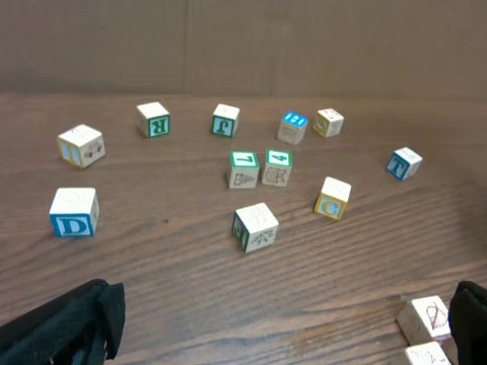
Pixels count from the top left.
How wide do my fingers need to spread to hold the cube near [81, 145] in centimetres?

5 cm

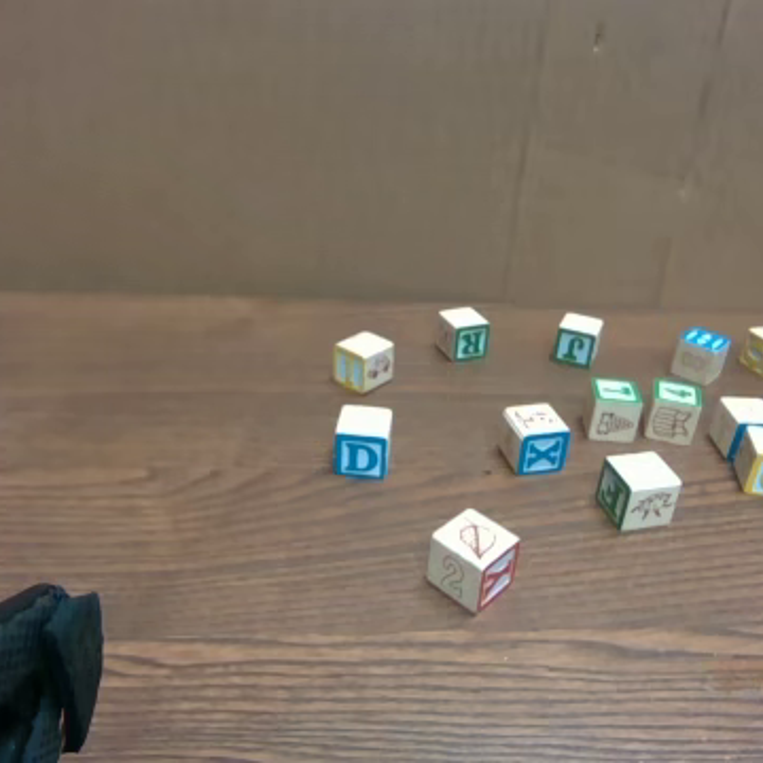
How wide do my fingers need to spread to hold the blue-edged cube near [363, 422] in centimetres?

3 cm

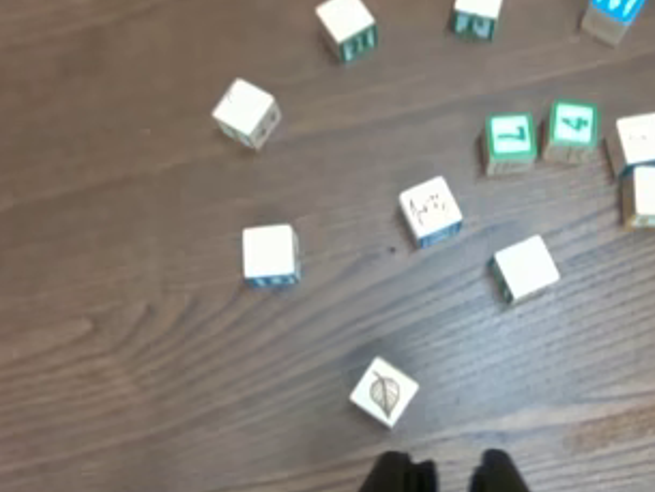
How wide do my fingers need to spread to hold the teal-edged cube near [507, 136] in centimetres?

3 cm

